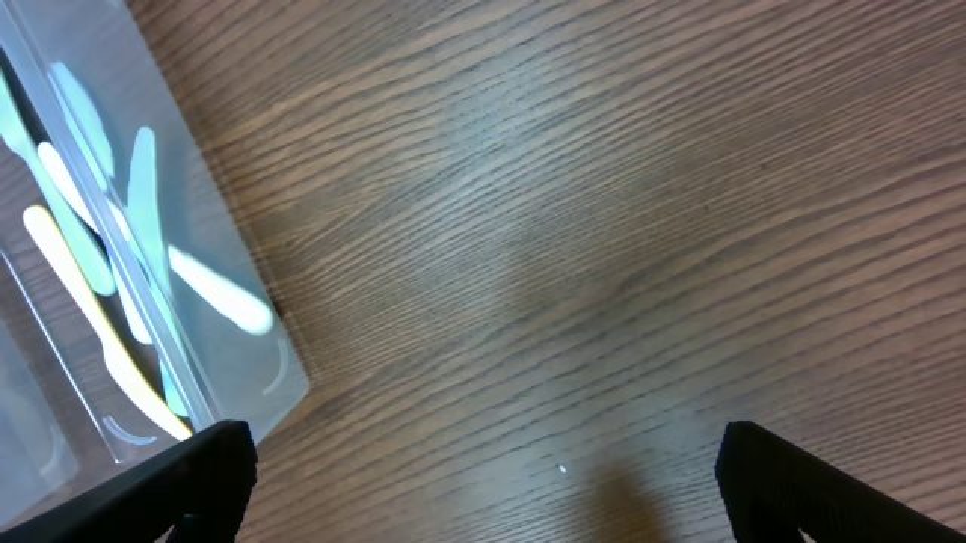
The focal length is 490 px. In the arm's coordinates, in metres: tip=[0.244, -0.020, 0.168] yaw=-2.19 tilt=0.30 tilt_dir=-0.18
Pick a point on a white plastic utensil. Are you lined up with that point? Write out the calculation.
White plastic utensil: pixel (38, 220)
Going straight down, the gripper lands at: (522, 281)
Error right in the image ≈ -0.305 m
Error up in the image ≈ 0.030 m
Image right, in the arm's axes = (cos(yaw), sin(yaw)) = (cos(-2.19), sin(-2.19)) = (-0.580, -0.814)
Image up, in the arm's axes = (-sin(yaw), cos(yaw)) = (0.814, -0.580)
Move = error right × image right + error up × image up = -0.305 × (-0.580, -0.814) + 0.030 × (0.814, -0.580) = (0.201, 0.231) m
New position = tip + move = (0.244, -0.020) + (0.201, 0.231) = (0.445, 0.211) m
Distance to move = √(0.201² + 0.231²) = 0.306 m
Lined up (within 0.02 m)? 0.306 ≥ 0.02, so no
